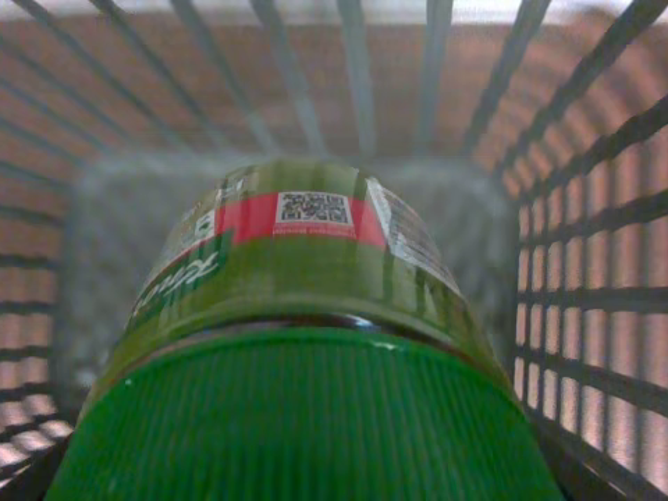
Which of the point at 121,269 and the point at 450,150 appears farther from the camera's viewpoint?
the point at 121,269

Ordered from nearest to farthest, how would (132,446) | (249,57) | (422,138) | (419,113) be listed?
1. (132,446)
2. (249,57)
3. (419,113)
4. (422,138)

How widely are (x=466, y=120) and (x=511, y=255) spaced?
0.093 metres

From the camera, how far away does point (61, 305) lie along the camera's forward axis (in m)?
0.354

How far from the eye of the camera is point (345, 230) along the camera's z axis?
79 millimetres

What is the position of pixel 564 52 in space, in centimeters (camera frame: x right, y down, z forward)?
(9.8, -8.5, 19.6)

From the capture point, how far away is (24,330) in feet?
1.079

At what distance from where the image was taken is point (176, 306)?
0.227 feet

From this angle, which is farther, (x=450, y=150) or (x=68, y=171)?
(x=68, y=171)

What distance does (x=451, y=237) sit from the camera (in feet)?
1.062

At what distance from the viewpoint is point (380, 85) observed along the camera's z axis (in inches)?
9.95

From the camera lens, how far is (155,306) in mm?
73

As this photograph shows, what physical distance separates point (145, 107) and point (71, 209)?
115 mm

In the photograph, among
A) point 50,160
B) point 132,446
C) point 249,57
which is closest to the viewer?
point 132,446

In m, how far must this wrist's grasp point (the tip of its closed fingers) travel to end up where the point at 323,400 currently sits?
0.046

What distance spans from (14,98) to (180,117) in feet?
0.343

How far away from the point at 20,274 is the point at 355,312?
0.355 metres

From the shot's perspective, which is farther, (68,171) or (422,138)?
(68,171)

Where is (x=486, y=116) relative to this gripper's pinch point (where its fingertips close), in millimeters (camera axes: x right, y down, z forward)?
(96, -115, 179)

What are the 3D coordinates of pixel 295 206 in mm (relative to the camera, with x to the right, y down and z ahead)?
(-7, -8, 83)

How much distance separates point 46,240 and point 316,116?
0.784 feet

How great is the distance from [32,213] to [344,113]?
0.253 m

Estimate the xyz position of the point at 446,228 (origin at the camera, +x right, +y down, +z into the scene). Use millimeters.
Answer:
(79, -15, 325)

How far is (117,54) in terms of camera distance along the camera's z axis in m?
0.250

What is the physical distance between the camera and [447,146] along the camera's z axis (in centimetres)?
32.1

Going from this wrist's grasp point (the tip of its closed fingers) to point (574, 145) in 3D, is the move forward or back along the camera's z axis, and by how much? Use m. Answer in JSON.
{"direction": "forward", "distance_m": 0.134}

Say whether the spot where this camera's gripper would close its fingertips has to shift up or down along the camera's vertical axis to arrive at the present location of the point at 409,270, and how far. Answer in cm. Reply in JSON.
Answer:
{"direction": "up", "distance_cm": 3.1}
